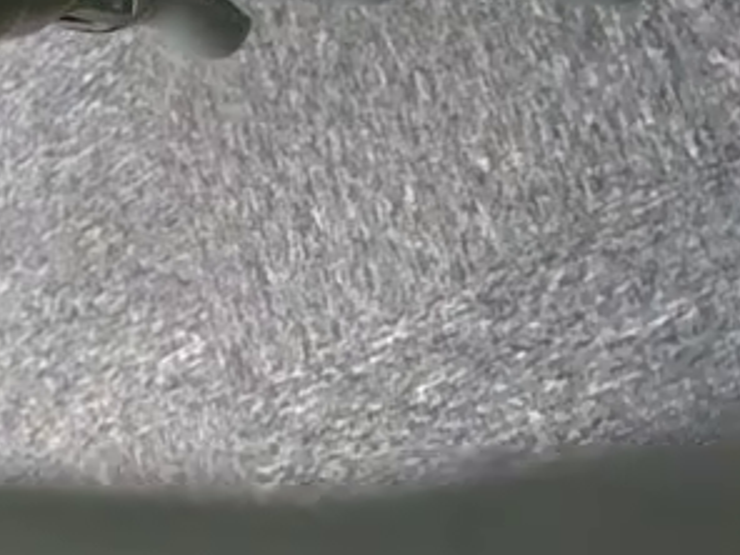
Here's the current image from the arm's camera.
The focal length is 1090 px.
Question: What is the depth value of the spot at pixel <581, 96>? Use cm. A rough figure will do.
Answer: ~80 centimeters

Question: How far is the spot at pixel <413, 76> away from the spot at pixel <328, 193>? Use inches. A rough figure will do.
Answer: ~5 inches

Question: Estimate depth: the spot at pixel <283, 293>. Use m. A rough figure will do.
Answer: ~0.94 meters

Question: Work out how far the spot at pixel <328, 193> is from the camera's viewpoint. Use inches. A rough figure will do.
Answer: ~36 inches

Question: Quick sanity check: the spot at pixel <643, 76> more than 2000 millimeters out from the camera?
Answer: no

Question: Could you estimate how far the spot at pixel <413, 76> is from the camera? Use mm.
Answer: ~887 millimeters

